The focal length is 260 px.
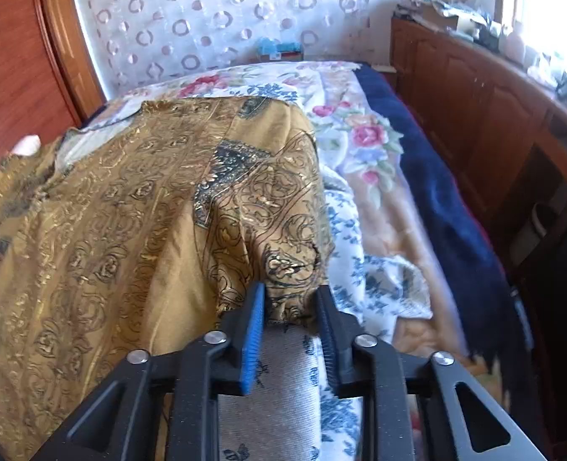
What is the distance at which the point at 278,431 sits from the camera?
8.6 cm

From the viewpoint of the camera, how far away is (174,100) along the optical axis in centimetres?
29.0

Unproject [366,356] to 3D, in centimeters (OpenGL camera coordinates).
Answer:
(2.5, -3.8, -6.9)

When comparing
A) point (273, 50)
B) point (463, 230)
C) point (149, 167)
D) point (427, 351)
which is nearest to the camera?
point (149, 167)

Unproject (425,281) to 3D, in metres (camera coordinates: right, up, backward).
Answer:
(0.231, -0.085, -0.371)

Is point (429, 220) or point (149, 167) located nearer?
point (149, 167)

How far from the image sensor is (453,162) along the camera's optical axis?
44.29 inches

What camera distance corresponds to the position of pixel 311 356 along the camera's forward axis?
108mm

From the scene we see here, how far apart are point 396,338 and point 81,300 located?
376 mm

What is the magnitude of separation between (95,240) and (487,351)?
516 millimetres

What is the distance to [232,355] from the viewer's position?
0.233 feet

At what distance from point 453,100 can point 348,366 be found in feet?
4.703

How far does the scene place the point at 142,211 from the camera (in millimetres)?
167

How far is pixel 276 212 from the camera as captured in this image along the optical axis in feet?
0.470

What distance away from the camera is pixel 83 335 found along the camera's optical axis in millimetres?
110

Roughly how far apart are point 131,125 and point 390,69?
1986 mm

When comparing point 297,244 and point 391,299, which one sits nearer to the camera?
point 297,244

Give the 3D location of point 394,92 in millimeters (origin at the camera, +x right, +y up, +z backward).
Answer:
(461, 569, -890)

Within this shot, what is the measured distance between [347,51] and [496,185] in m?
1.457

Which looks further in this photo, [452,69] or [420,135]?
[452,69]

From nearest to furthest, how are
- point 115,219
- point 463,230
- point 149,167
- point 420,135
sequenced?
point 115,219
point 149,167
point 463,230
point 420,135

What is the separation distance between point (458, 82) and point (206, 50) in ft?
5.678

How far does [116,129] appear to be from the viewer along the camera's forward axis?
288mm
